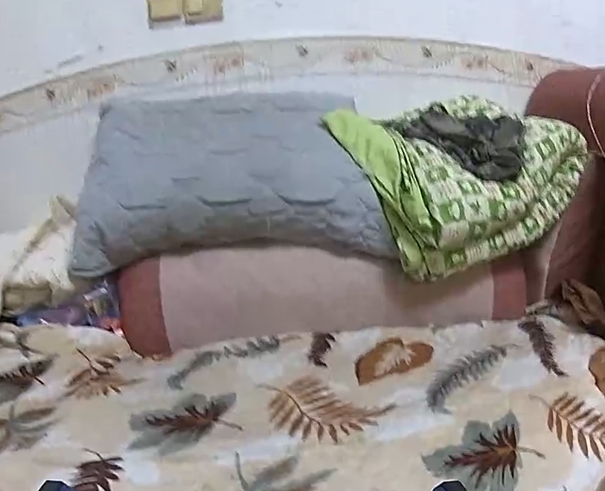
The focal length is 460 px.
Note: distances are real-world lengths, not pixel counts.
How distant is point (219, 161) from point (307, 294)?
294 millimetres

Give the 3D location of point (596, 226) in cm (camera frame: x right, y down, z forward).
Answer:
(63.2, -8.2, 84.3)

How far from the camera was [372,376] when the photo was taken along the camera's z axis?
2.152ft

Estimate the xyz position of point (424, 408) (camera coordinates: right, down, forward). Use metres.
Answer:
(0.166, 0.207, 0.563)

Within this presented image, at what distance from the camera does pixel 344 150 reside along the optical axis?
851mm

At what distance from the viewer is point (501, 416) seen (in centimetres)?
53.0

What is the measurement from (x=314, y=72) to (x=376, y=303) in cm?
56.7

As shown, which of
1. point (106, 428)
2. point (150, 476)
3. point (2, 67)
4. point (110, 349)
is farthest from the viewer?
point (2, 67)

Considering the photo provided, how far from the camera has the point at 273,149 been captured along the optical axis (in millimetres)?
855

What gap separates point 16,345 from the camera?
73.8cm

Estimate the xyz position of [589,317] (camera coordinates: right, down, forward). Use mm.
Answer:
(540, 97, 727)

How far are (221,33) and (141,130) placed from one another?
32.0 cm

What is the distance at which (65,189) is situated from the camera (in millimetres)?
1014

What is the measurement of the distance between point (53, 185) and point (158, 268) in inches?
17.52

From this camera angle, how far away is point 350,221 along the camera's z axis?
2.616ft

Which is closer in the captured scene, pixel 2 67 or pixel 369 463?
pixel 369 463

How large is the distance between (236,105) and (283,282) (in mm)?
404

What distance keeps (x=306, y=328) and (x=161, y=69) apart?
0.687 meters

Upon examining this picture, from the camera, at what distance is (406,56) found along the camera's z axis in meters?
1.044

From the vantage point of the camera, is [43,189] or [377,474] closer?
[377,474]

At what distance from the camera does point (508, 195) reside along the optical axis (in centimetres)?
75.5

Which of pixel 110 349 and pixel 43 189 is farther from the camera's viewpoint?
pixel 43 189

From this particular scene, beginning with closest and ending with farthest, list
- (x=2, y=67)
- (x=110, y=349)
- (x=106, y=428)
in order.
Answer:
(x=106, y=428) < (x=110, y=349) < (x=2, y=67)
